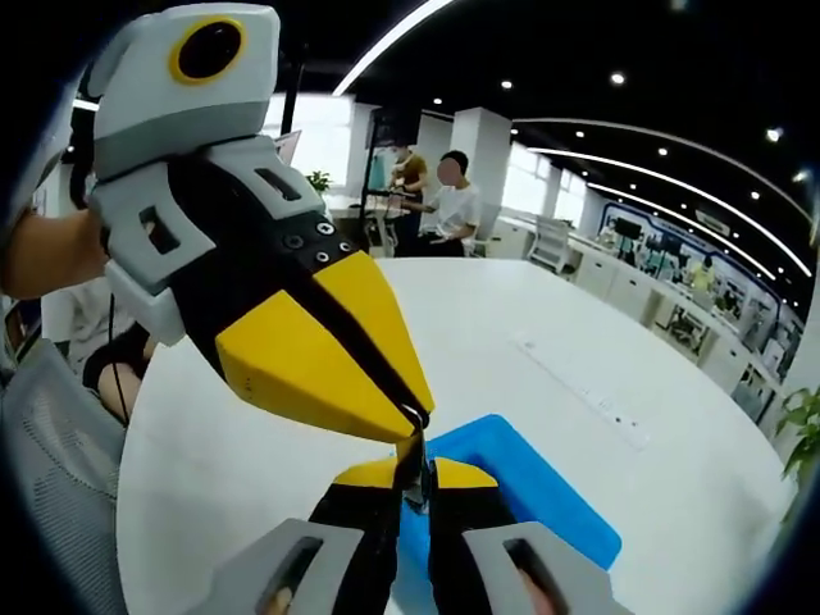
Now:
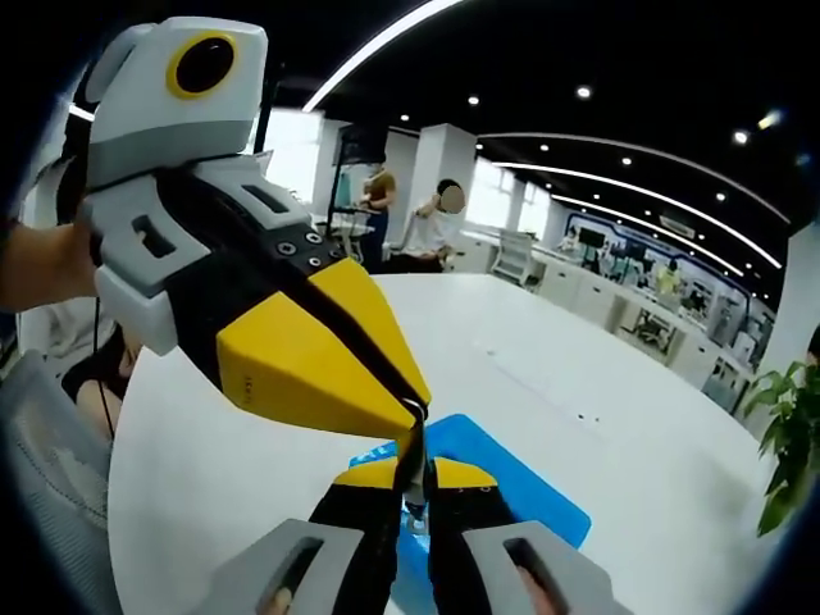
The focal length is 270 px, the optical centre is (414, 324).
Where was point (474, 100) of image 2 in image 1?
[507, 84]
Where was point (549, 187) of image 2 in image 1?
[585, 175]
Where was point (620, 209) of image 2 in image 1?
[657, 201]
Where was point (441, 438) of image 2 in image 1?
[474, 438]
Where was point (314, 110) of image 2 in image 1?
[344, 94]
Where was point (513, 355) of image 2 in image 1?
[550, 348]
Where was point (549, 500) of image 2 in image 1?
[578, 514]
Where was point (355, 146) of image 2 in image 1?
[388, 129]
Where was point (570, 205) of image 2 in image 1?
[607, 194]
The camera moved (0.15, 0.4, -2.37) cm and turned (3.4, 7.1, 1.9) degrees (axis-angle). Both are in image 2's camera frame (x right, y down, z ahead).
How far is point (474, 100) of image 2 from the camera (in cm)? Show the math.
In image 1: (507, 84)
Lens distortion: too large to triangulate
Estimated depth ~ 248.9 cm
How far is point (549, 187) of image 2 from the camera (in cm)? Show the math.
In image 1: (585, 175)
Lens distortion: too large to triangulate
Estimated depth ~ 486.4 cm
